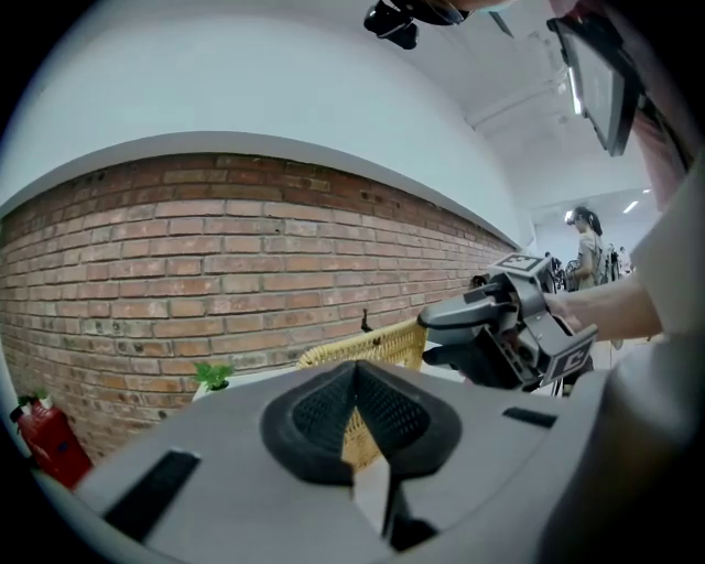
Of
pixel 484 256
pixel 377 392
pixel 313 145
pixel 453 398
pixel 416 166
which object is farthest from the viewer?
pixel 484 256

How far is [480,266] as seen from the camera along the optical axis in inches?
47.44

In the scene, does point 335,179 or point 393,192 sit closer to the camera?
point 335,179

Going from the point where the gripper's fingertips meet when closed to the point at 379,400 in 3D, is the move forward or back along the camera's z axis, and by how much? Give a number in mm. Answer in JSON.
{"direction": "back", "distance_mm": 35}

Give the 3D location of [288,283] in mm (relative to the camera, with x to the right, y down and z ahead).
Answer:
(-200, 9, 489)

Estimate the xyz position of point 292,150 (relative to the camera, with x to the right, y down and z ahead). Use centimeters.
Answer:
(-18.3, -39.3, 40.8)

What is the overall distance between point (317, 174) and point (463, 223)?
107.6cm

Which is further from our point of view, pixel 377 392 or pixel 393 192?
pixel 393 192

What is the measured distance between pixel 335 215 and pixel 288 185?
0.19 m

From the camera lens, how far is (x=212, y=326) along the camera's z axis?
37.4 centimetres

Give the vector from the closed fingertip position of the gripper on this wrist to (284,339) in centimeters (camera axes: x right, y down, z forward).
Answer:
(-21.9, 12.9, 36.5)

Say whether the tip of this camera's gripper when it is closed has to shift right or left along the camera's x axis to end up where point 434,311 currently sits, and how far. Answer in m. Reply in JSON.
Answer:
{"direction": "right", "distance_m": 0.074}

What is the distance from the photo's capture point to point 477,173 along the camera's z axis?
102.3 cm

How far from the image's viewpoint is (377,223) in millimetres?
667

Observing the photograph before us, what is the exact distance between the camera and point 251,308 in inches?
17.05

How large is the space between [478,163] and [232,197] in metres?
1.81

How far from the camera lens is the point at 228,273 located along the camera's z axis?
15.99 inches

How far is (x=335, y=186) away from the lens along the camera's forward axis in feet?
1.90

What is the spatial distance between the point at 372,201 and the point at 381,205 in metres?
0.05

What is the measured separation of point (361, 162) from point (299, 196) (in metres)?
0.24

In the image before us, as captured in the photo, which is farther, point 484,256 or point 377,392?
point 484,256

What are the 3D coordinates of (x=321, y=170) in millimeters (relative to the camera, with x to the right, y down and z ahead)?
(-121, -414, 549)

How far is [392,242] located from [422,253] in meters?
0.21

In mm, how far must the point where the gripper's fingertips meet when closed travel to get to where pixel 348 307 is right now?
482

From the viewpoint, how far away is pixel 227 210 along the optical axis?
0.40 m

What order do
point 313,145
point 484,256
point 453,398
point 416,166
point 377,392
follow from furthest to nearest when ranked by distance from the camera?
point 484,256 → point 416,166 → point 313,145 → point 377,392 → point 453,398

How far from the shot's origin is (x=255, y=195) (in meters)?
0.44
